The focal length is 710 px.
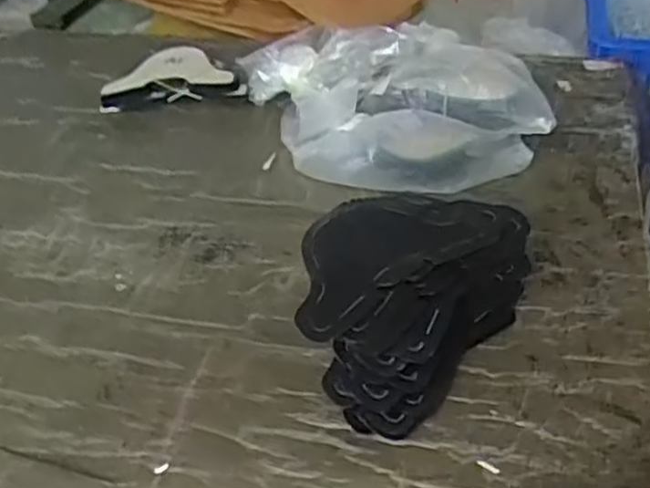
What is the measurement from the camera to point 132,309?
1.790ft

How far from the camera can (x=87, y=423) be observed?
1.553 ft

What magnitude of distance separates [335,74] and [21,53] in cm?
44.4

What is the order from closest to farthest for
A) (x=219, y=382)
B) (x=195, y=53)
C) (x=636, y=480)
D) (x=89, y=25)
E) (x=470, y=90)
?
(x=636, y=480) < (x=219, y=382) < (x=470, y=90) < (x=195, y=53) < (x=89, y=25)

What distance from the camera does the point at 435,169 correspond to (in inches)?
23.77

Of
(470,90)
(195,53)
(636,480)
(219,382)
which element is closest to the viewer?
(636,480)

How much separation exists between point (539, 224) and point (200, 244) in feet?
0.910

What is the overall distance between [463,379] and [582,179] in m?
0.240

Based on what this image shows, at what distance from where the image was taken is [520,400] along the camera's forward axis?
17.54 inches

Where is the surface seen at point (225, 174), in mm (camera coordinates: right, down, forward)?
(-91, -64, 664)

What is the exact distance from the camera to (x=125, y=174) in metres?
0.670

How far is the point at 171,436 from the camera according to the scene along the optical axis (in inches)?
17.96

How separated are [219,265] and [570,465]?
30.2 centimetres

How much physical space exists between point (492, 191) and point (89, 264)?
33.9 cm

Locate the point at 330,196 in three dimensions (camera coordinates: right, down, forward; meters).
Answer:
(0.005, -0.042, 0.623)

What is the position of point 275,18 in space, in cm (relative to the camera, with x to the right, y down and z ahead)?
(-5.8, -26.6, 84.3)

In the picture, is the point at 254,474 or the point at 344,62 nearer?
the point at 254,474

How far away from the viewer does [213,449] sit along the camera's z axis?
0.447 m

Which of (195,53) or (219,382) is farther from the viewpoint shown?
(195,53)

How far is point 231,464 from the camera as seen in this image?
17.23 inches

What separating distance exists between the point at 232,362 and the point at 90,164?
0.292 meters

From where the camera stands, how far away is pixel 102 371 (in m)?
0.504

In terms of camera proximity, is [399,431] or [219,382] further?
[219,382]
